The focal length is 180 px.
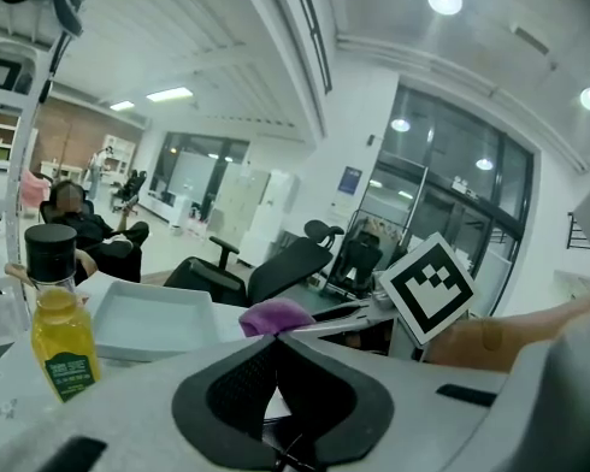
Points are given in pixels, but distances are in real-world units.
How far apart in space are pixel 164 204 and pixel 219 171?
184.7 cm

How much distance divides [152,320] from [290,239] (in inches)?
114.85

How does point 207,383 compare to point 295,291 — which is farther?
point 295,291

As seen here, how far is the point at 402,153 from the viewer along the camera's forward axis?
3.029 metres

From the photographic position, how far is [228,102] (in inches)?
111.08

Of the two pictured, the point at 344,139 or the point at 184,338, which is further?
the point at 344,139

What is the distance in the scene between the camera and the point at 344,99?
302.0cm

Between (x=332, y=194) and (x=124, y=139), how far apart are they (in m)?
5.674

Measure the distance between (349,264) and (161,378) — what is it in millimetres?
2603

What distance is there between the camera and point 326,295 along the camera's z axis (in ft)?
9.394

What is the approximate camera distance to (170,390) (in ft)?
0.174

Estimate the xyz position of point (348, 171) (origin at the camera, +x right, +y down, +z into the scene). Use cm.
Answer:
(92.3, -109.8, 303.0)

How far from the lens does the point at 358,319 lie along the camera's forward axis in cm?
15.7

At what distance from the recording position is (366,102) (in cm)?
294.1

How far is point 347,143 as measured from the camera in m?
3.032

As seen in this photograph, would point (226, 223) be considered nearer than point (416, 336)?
No

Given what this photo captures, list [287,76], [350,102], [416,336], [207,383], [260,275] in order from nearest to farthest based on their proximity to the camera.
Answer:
[207,383] < [416,336] < [260,275] < [287,76] < [350,102]

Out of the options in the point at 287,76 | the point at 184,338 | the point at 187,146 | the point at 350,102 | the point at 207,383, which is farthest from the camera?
the point at 187,146

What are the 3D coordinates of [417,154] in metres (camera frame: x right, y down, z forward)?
(2.273, -1.500, 2.976)

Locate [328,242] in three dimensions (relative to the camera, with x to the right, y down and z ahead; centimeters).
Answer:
(21.5, 4.2, 118.4)

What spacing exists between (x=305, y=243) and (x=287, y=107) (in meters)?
2.056

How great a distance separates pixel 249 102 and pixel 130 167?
168.19 inches

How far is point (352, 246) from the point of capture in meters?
2.487
